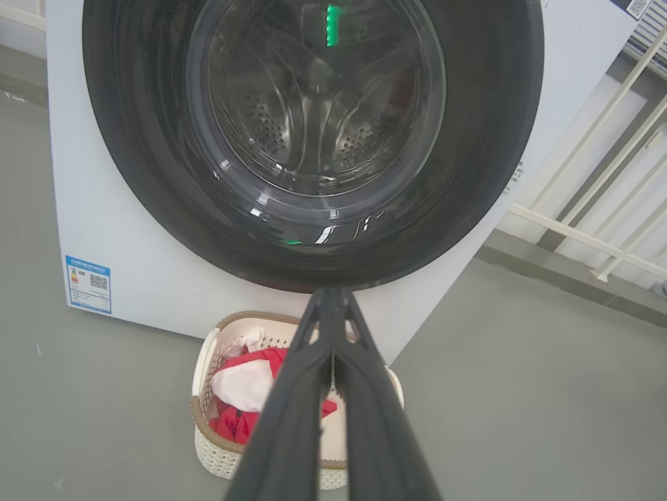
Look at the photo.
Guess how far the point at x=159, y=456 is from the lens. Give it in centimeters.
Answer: 45.3 cm or so.
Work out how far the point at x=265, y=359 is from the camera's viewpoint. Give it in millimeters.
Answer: Around 497 mm.
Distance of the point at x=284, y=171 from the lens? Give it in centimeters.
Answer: Somewhere near 50.0 cm.
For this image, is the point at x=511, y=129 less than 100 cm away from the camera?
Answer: Yes
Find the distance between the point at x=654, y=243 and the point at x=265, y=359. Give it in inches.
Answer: approx 70.8 in
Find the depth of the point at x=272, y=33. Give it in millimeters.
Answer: Somewhere near 407 mm.
